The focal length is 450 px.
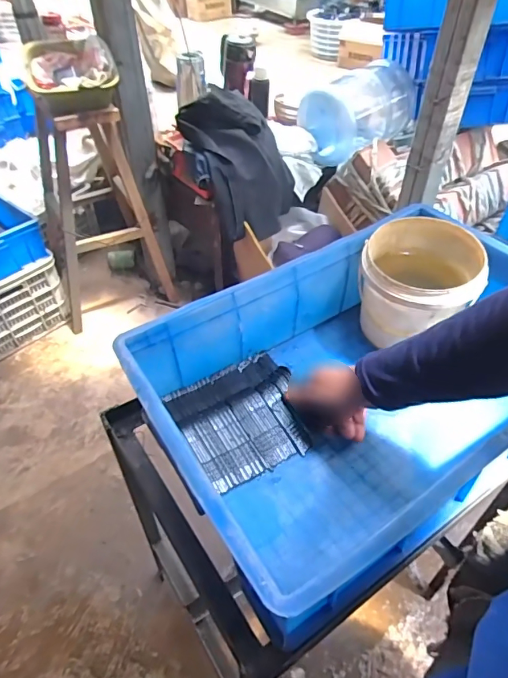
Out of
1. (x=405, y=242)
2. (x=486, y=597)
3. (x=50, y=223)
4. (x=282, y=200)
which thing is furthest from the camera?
(x=50, y=223)

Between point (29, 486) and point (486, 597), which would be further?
point (29, 486)

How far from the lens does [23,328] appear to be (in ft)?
5.329

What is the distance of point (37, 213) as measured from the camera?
5.852 feet

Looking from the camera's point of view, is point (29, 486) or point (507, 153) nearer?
point (29, 486)

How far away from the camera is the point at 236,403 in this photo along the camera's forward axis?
604 mm

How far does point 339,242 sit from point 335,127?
1.228 metres

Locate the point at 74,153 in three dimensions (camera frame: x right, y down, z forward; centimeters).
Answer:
(-91.5, -94.4, 227.7)

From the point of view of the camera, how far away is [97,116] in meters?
1.253

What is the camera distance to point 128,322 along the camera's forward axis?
5.838ft

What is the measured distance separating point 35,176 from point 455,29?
1580 mm

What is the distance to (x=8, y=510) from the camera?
3.906 ft

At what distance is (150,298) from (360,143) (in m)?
1.084

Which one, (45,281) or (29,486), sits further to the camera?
(45,281)

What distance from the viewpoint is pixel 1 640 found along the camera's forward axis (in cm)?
97.7

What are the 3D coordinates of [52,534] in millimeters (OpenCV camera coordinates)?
(-518, 502, 1148)

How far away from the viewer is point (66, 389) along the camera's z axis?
1.506 metres

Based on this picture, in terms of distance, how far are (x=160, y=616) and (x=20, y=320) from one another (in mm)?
1101

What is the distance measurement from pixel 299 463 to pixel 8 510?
0.993 m

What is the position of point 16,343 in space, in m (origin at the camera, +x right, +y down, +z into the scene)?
(-0.865, 0.018, 1.631)

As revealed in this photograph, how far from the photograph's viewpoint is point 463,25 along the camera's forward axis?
3.384 ft

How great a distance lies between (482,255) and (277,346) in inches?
12.29

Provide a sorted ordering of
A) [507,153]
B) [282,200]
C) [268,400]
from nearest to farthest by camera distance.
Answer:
[268,400]
[282,200]
[507,153]
